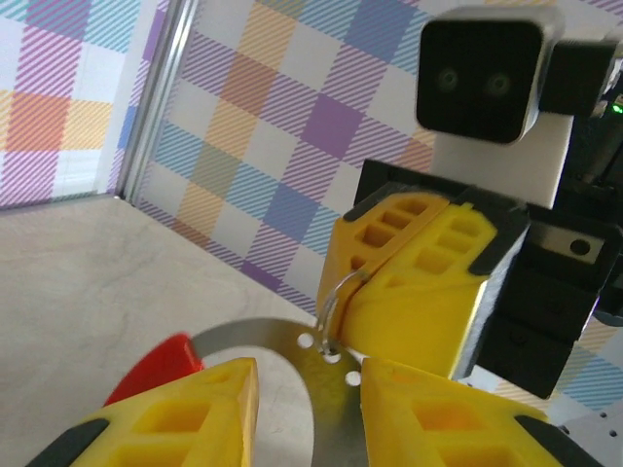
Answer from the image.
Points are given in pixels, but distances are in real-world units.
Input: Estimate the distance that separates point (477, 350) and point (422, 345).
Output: 4.3 cm.
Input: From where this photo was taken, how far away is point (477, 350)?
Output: 13.1 cm.
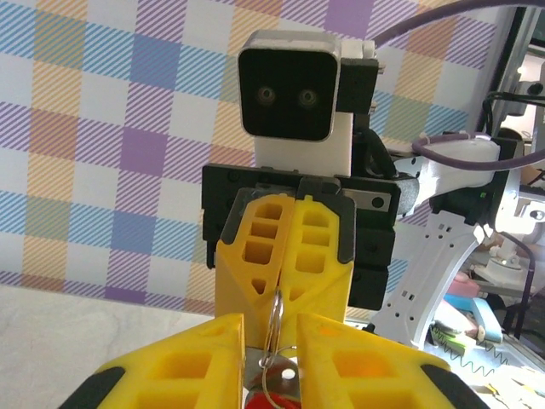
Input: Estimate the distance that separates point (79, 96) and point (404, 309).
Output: 68.4 cm.
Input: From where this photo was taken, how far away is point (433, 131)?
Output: 72.5 cm.
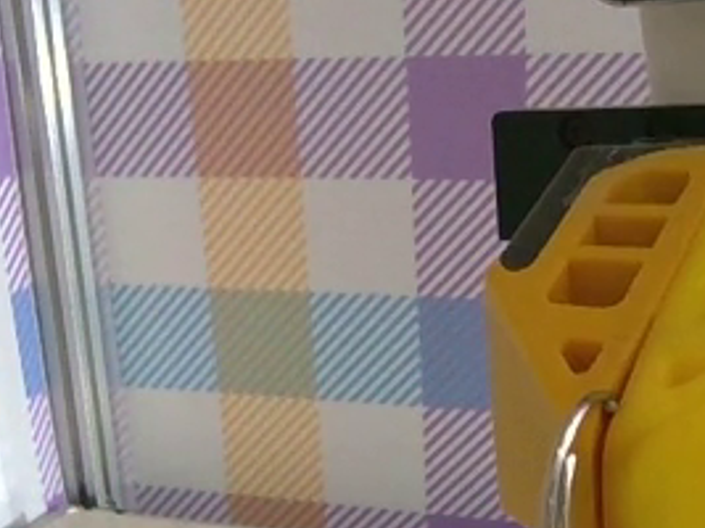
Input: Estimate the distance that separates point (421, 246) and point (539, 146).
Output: 59.4 cm.
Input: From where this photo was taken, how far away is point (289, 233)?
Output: 81.4 cm.
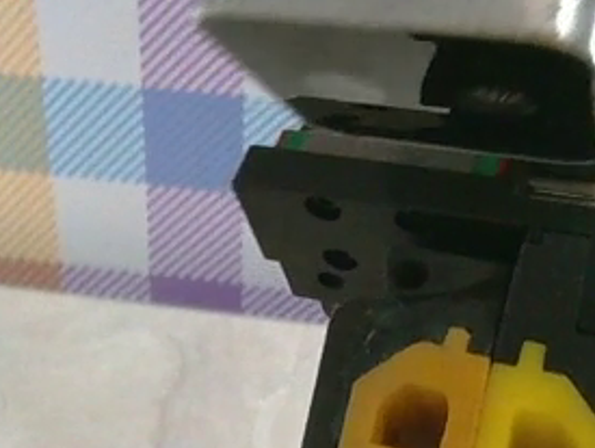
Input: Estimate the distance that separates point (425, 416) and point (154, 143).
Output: 65.6 cm.
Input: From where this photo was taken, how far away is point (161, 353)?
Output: 65.5 cm.
